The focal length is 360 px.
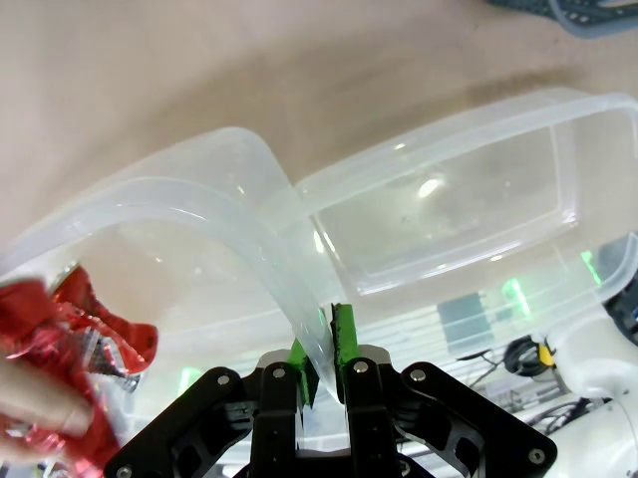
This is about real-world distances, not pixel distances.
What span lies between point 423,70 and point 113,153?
29.9 centimetres

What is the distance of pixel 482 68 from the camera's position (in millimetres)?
259

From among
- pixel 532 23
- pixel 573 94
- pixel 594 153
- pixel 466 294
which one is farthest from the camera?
pixel 466 294

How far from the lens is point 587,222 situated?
1.130ft

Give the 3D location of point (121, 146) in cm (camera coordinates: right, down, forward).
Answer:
(-19.3, -9.7, 30.7)

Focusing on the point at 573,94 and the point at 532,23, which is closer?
the point at 532,23

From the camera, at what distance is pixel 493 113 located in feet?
0.923

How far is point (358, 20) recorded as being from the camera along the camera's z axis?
9.57 inches

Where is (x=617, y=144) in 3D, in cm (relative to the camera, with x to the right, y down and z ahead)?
(32.2, -11.0, 28.4)

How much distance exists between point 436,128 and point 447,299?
0.214 m

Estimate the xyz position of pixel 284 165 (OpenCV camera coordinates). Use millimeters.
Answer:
(-31, -72, 317)

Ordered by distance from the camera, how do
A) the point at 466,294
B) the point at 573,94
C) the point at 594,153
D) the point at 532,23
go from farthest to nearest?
the point at 466,294
the point at 594,153
the point at 573,94
the point at 532,23

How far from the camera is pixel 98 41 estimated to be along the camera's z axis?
0.243m

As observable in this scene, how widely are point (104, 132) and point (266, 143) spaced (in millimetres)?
165

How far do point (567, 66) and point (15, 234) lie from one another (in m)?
0.677

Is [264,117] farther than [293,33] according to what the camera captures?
Yes

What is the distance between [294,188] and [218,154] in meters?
0.075

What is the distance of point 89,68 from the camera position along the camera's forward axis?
0.257 metres

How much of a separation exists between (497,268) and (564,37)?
0.870 feet

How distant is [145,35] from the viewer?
245 mm

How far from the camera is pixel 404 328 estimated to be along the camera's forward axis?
17.69 inches

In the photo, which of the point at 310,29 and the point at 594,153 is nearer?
the point at 310,29

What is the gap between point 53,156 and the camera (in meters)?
0.309
